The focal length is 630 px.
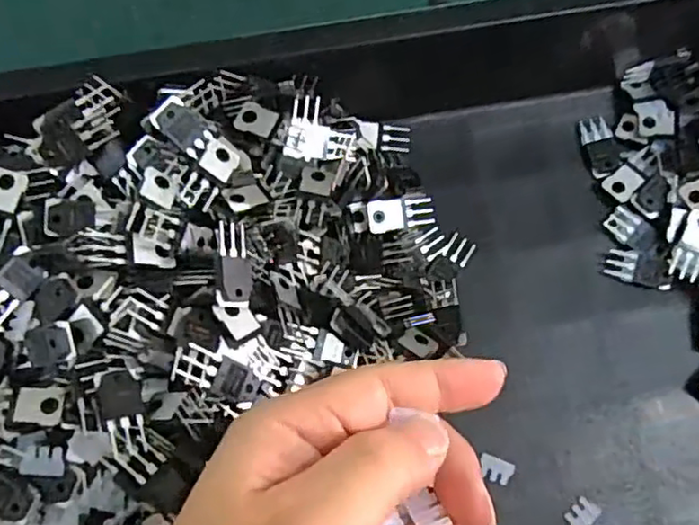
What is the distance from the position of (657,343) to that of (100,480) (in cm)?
26.2

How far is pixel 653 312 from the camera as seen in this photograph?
0.319 metres

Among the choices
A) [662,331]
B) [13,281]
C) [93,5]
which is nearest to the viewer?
[13,281]

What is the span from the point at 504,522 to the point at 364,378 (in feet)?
0.466

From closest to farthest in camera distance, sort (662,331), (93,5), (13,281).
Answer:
(13,281), (662,331), (93,5)

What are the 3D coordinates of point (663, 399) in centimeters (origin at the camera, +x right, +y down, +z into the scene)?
(15.2, 6.7, 30.6)

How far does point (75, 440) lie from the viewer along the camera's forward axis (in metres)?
0.248

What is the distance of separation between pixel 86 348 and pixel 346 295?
109 mm

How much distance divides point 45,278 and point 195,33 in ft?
0.621

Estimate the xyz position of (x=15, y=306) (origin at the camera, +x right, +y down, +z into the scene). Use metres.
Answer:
(-0.135, 0.018, 0.255)

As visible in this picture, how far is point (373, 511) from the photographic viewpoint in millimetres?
165

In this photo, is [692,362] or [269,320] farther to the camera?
[692,362]

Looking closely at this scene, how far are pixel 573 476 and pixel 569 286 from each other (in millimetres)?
93

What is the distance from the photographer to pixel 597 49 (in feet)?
1.180

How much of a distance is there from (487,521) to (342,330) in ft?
0.329

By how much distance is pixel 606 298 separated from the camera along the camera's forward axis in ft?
1.057

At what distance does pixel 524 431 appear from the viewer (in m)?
0.303

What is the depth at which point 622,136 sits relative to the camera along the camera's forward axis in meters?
0.342

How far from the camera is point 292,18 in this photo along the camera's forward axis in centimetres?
38.3

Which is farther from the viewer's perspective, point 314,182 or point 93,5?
point 93,5

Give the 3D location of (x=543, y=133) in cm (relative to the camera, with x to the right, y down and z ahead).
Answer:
(10.6, -7.1, 34.5)

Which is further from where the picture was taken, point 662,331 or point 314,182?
point 662,331

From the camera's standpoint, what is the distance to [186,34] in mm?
377
